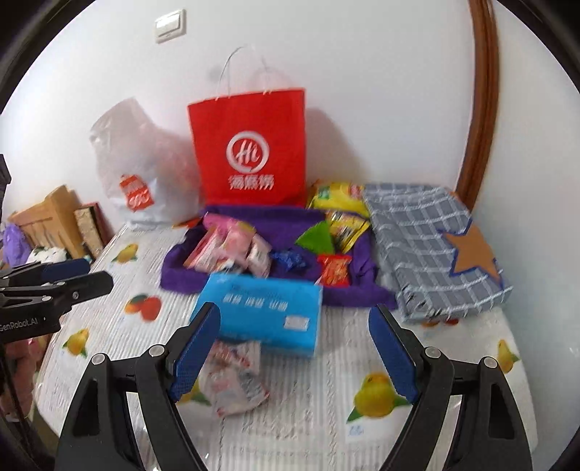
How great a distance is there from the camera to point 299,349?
23.1 cm

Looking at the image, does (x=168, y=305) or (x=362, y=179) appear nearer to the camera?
(x=168, y=305)

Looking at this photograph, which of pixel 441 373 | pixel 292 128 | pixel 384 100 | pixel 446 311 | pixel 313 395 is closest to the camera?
pixel 441 373

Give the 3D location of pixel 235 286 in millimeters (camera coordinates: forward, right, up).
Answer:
(275, -76, -50)

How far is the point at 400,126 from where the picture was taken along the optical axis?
0.448 meters

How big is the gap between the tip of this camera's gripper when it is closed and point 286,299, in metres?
0.134

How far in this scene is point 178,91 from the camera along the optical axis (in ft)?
1.306

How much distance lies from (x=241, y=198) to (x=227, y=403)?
0.393m

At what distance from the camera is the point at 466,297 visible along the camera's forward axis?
287 millimetres

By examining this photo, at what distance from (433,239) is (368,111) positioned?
1.066 feet

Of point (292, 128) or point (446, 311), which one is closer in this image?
point (446, 311)

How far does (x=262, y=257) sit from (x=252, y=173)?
18.2 cm

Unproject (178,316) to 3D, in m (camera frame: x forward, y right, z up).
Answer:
(0.304, -0.181, -0.108)

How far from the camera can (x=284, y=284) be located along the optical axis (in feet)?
0.912

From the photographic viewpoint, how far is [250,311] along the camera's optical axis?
247 millimetres

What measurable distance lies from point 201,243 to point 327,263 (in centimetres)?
20.2

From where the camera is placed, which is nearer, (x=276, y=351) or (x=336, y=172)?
(x=276, y=351)

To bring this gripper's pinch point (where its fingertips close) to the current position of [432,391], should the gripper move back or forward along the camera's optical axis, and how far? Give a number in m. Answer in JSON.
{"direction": "back", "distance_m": 0.080}

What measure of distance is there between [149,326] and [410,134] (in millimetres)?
686

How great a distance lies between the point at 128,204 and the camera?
1.386 ft

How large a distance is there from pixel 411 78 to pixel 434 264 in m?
0.434

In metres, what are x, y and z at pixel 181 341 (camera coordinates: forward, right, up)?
(0.074, -0.045, -0.037)

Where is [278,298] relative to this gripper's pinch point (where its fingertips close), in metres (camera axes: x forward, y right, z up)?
(0.132, -0.020, -0.025)

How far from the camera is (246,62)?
0.367 meters

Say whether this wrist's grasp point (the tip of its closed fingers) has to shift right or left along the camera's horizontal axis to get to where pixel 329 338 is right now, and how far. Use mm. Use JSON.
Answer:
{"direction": "right", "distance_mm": 46}

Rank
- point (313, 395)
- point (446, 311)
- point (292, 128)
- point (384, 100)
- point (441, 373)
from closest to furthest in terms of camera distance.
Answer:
1. point (441, 373)
2. point (313, 395)
3. point (446, 311)
4. point (292, 128)
5. point (384, 100)

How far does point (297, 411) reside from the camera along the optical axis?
0.204 m
